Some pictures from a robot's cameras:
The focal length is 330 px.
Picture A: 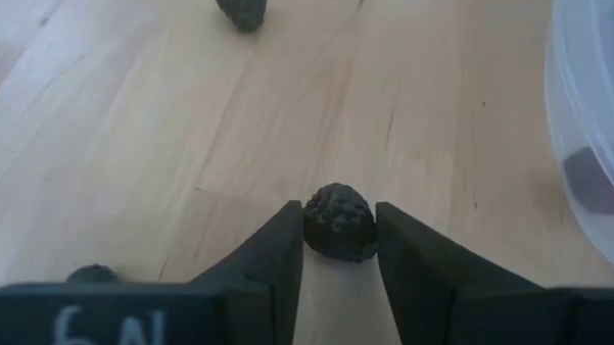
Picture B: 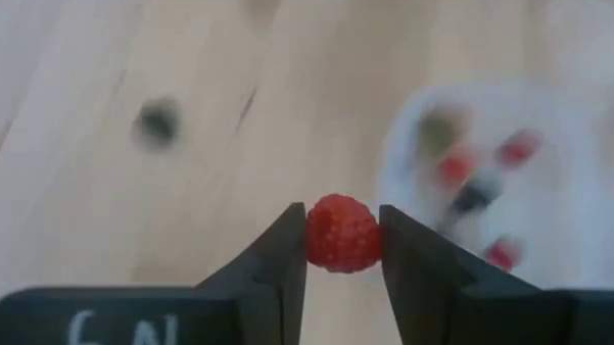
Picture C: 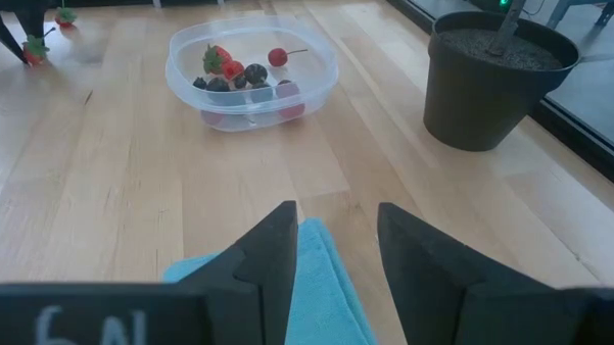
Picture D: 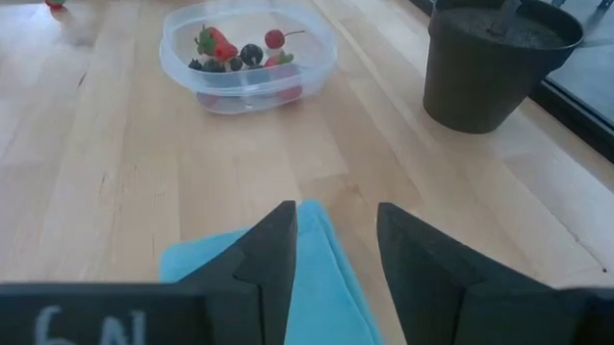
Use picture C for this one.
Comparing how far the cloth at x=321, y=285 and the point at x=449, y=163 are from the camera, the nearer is the cloth at x=321, y=285.
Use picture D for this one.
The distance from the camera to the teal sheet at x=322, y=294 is 185 mm.
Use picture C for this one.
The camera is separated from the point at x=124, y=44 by 458 mm.
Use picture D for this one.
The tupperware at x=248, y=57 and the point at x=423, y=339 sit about 340 mm from each other.
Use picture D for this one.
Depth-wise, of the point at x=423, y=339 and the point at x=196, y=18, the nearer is the point at x=423, y=339.
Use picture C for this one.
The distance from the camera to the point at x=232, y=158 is 304 mm.
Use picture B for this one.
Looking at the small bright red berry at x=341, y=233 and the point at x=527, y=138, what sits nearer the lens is the small bright red berry at x=341, y=233.
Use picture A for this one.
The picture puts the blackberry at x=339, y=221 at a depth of 92 mm.
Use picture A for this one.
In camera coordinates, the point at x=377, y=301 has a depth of 98 mm.
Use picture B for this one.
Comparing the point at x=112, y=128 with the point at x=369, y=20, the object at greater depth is the point at x=369, y=20.
